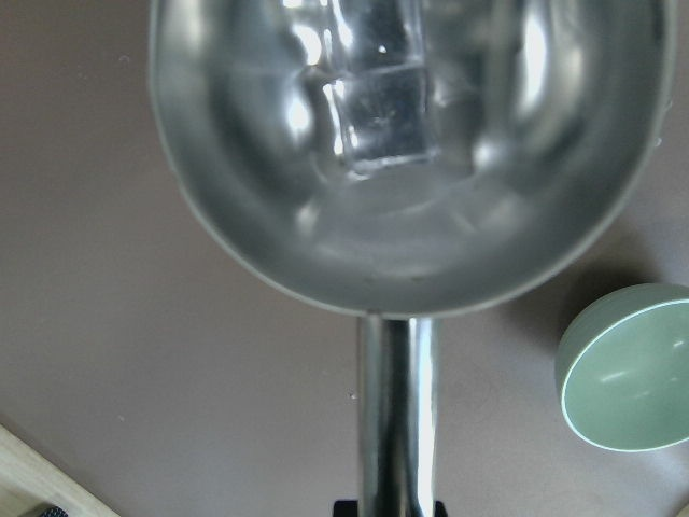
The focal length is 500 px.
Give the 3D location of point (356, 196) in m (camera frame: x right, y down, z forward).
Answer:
(0.004, -0.021, 0.170)

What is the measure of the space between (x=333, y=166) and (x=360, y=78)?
0.096 feet

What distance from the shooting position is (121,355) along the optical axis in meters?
0.387

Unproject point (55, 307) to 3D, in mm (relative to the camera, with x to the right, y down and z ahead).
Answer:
(-213, 37, 365)

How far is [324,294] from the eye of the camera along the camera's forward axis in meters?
0.158

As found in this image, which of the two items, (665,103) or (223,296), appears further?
(223,296)

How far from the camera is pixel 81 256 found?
0.346m

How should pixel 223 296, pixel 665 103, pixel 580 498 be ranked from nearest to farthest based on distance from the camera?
pixel 665 103 → pixel 223 296 → pixel 580 498

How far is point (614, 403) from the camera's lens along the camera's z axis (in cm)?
37.8

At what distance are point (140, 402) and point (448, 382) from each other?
0.830ft

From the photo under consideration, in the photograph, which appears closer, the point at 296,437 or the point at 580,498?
the point at 296,437

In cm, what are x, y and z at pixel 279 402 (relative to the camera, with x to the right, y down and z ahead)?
(-5.5, 12.0, 41.1)

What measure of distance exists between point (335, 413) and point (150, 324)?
0.166 meters

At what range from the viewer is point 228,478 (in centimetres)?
45.4

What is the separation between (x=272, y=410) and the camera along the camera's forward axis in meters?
0.416

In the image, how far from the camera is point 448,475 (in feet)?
1.496

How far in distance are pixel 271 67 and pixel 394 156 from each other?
4.9 cm

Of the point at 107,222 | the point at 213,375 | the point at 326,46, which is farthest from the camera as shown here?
the point at 213,375

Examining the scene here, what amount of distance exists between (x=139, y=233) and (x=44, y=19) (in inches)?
5.31

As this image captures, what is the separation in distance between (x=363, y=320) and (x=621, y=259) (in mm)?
308

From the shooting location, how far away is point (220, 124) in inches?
6.69

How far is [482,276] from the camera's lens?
7.95 inches
